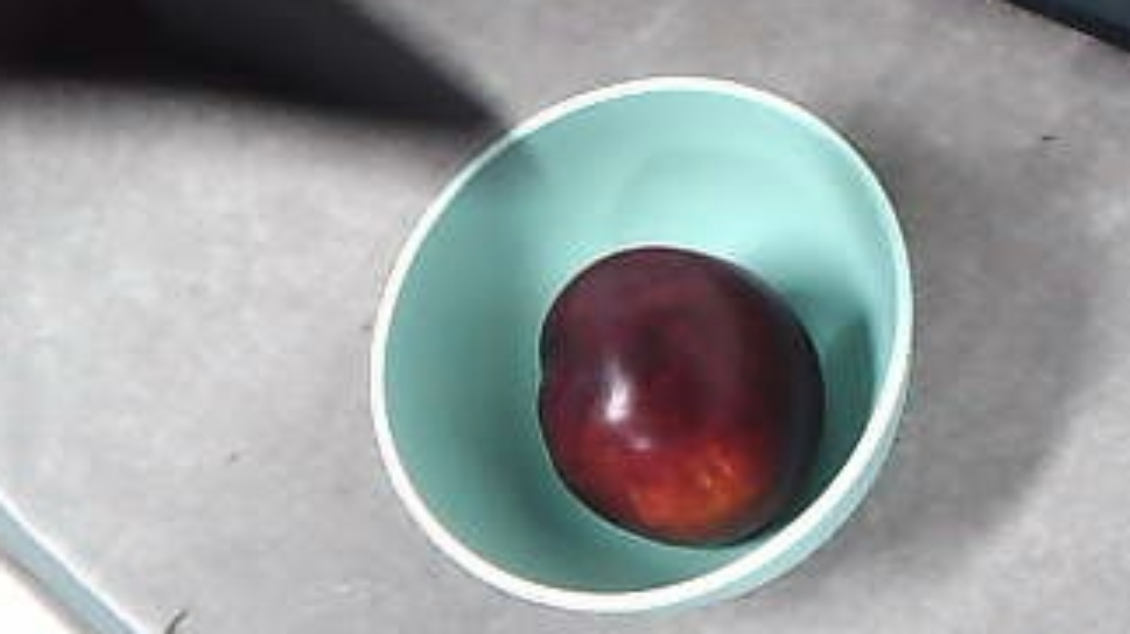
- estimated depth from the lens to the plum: 31.7 centimeters
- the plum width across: 6.0 centimeters
